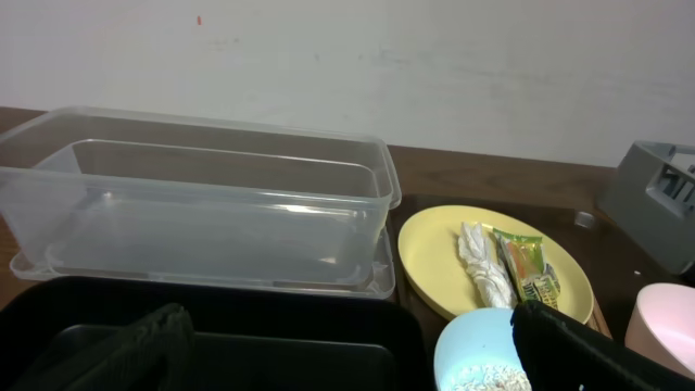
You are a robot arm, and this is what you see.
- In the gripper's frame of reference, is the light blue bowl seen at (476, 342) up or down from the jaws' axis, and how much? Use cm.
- The up/down offset of the light blue bowl seen at (476, 342) from the tool axis, in the end effector's frame, is 13.9 cm down.
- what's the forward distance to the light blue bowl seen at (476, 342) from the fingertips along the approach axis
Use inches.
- 4.5 in more.
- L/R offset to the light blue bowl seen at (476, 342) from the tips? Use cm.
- It comes to 9.4 cm right.
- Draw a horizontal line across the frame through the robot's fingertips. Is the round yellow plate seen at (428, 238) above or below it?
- In the frame, the round yellow plate seen at (428, 238) is above the robot's fingertips.
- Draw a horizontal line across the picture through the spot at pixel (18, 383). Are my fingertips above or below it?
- The fingertips appear above the spot at pixel (18, 383) in the picture.
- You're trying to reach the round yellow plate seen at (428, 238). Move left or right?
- I'm going with right.
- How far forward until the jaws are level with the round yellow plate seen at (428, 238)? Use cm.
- 25.6 cm forward.
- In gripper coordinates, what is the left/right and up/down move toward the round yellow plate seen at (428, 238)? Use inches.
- It's 3.4 in right and 5.4 in down in the gripper's frame.
